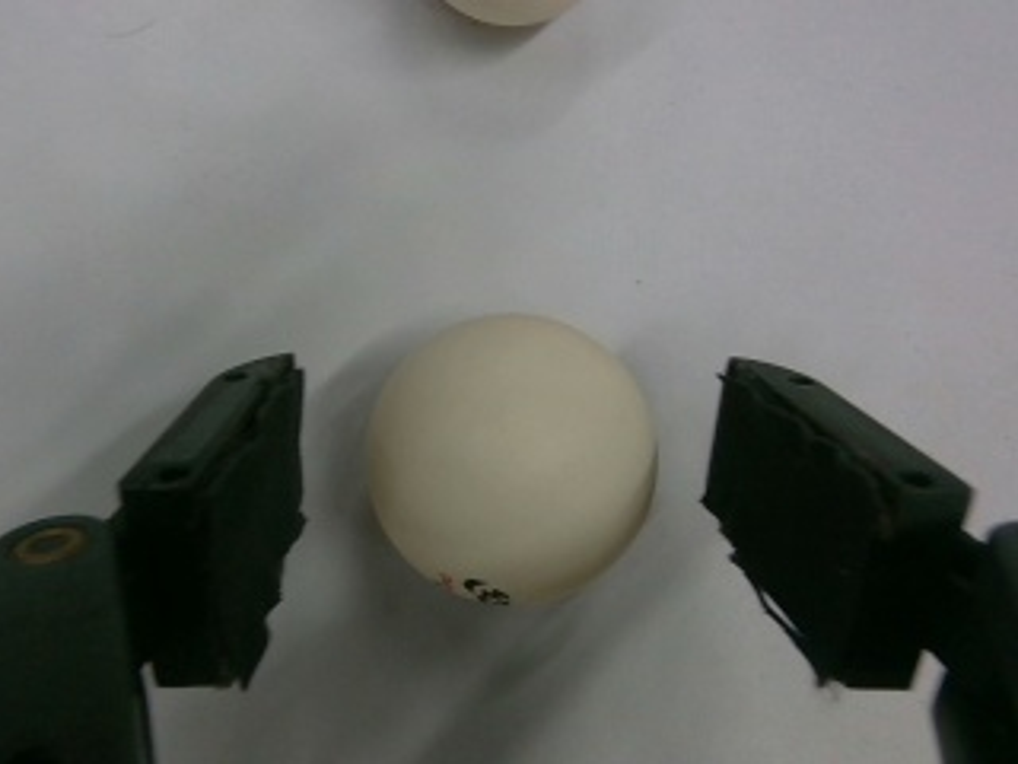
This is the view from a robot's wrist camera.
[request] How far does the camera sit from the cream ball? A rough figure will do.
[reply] 81 millimetres
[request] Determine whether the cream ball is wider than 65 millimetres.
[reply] no
